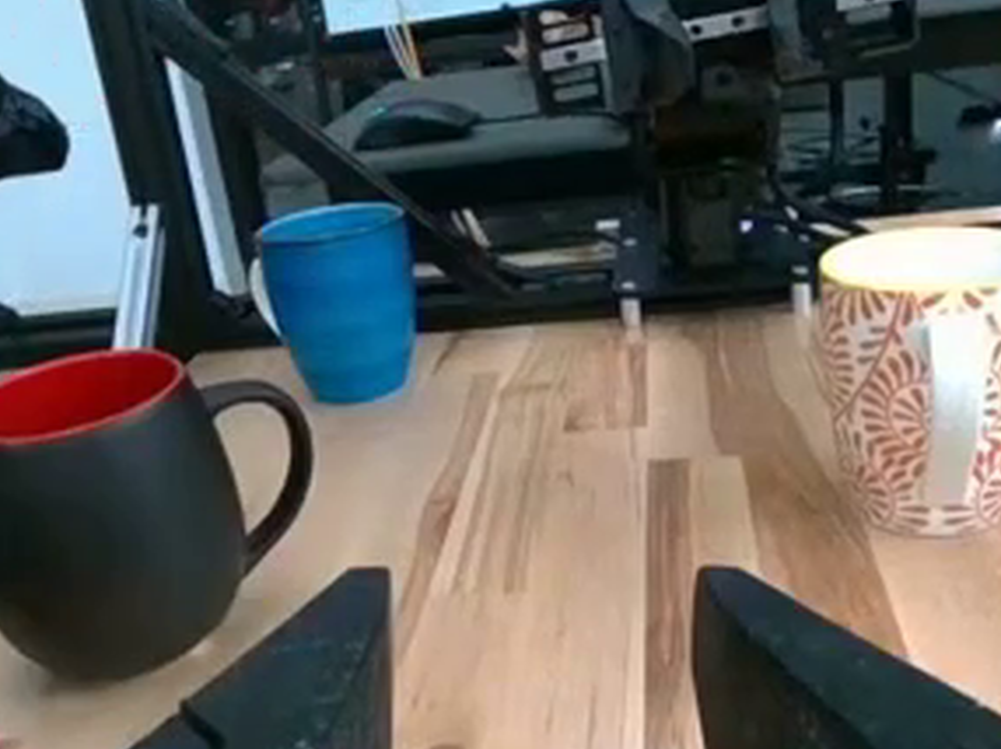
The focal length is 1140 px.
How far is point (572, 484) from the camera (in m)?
0.536
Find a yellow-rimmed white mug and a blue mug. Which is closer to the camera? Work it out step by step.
Yellow-rimmed white mug: at (932, 292), depth ≈ 40.1 cm
Blue mug: at (334, 271), depth ≈ 64.8 cm
Compare the depths: 40.1 < 64.8
Closer: yellow-rimmed white mug
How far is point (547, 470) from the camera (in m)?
0.556
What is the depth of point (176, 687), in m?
0.427
